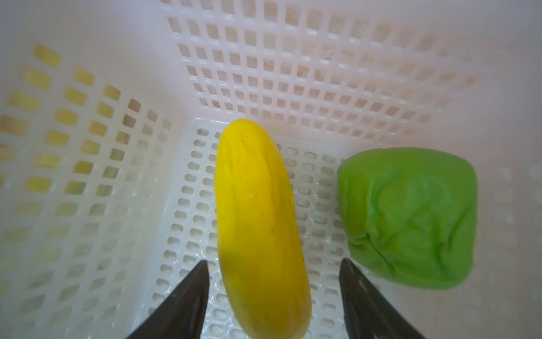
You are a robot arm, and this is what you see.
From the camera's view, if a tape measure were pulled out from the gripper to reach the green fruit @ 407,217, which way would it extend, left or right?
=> right
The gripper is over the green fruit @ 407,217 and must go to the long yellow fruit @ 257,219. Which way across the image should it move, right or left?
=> left
